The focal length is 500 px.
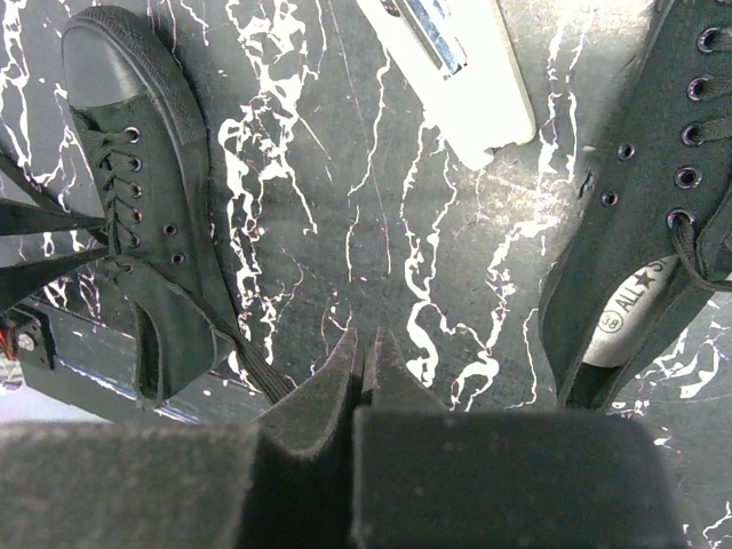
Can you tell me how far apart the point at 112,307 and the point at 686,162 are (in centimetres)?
44.1

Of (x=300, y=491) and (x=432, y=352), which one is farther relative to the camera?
(x=432, y=352)

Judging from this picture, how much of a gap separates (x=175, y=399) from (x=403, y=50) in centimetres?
37.7

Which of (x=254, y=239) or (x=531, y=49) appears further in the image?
(x=254, y=239)

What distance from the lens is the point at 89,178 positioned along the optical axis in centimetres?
39.6

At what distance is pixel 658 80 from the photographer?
18.7 cm

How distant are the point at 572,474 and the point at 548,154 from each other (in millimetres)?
247

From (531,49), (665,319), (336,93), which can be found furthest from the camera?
(336,93)

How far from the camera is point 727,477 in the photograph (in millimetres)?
278

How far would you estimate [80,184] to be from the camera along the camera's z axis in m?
0.401

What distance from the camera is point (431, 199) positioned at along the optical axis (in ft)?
0.941

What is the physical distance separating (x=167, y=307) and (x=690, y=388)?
0.330 m

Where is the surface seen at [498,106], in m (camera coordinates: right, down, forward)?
(0.061, -0.077, 0.226)

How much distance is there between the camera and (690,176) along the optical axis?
18.4 centimetres

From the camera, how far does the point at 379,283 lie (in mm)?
324

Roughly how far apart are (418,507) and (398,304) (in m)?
0.296

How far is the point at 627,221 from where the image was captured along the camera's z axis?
0.201 m

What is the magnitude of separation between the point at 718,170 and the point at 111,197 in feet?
1.060

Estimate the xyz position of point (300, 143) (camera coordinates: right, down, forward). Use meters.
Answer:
(-0.040, -0.080, 0.307)

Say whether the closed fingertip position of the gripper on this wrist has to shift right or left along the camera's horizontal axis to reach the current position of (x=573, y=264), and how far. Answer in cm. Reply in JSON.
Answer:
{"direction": "right", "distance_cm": 9.7}

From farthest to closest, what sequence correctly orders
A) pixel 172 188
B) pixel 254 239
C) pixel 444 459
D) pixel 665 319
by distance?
pixel 254 239, pixel 172 188, pixel 665 319, pixel 444 459

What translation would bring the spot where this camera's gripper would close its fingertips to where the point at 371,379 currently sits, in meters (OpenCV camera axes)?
(0.000, 0.002, -0.050)

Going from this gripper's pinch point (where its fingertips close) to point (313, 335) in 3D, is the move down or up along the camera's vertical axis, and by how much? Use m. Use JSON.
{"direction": "down", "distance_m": 0.026}

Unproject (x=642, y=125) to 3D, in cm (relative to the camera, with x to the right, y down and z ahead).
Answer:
(11.2, -6.0, 19.4)

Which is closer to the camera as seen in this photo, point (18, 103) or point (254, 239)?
point (254, 239)

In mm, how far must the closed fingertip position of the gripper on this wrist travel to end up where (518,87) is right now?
146

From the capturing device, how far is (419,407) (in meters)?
0.082
